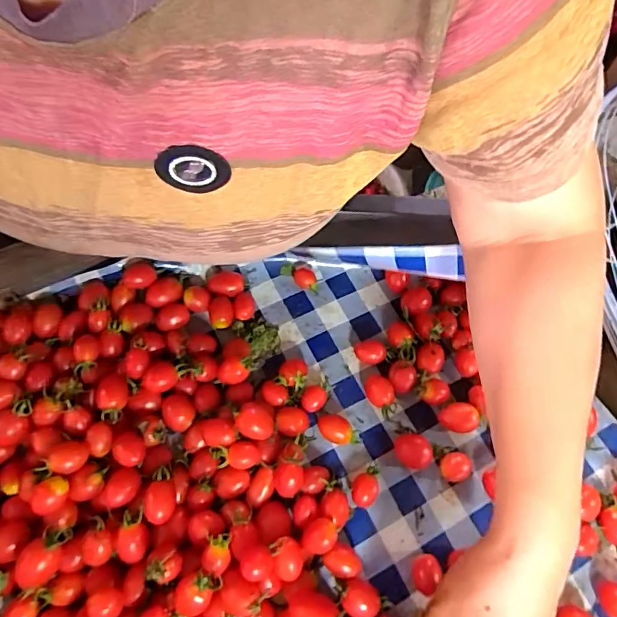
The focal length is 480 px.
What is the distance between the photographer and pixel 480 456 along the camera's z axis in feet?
1.420

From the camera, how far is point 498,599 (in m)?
0.279

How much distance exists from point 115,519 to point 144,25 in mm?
335

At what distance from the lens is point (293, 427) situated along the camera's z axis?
0.418m

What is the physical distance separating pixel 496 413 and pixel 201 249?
8.18 inches

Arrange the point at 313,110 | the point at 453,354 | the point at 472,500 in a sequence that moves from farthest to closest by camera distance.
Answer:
the point at 453,354 > the point at 472,500 > the point at 313,110

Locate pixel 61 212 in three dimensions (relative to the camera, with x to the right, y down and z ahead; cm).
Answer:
(-13.9, -5.4, 26.5)

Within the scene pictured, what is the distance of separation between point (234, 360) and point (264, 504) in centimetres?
11.8

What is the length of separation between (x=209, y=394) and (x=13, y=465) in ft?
0.538

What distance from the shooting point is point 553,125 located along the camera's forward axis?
21.9cm

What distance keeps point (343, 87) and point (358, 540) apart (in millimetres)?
348

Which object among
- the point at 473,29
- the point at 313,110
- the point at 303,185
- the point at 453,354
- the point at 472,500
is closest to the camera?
the point at 473,29

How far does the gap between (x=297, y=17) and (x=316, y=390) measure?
1.030ft

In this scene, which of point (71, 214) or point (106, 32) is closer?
point (106, 32)

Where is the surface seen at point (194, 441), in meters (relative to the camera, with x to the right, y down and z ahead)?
(-0.095, 0.111, 0.406)

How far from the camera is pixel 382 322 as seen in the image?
48.0 cm

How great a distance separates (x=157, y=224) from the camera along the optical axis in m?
0.272

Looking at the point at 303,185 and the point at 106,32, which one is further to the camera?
the point at 303,185

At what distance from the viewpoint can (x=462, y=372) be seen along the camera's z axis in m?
0.457

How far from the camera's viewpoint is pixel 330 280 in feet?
1.614

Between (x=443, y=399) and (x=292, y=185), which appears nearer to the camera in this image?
(x=292, y=185)

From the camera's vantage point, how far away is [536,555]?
0.896 feet

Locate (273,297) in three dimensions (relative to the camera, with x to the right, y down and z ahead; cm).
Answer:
(-3.5, -1.2, 48.1)
